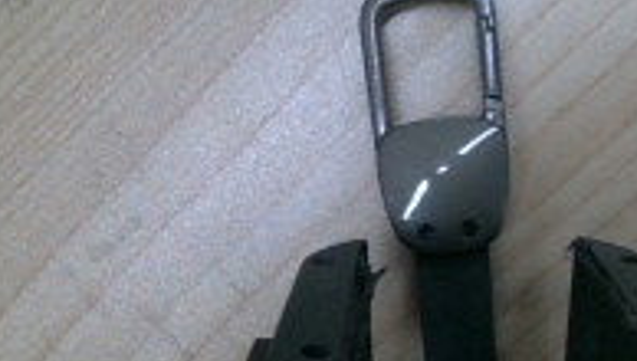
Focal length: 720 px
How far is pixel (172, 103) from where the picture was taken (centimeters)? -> 12.7 centimeters
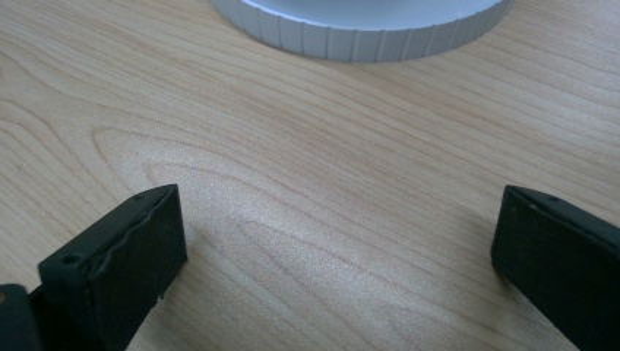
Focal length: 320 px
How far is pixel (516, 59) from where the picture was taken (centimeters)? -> 13.2 centimeters
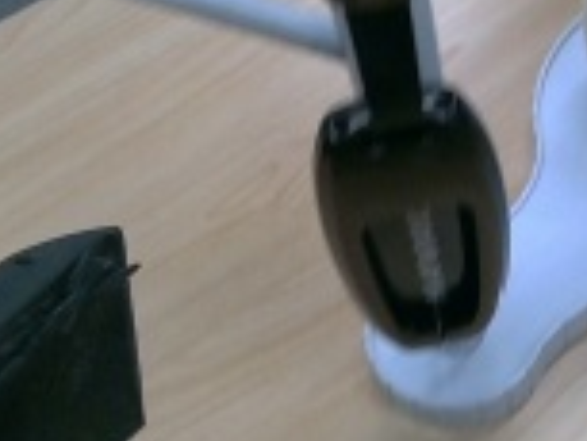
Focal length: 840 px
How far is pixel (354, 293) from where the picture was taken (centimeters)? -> 20.4 centimeters
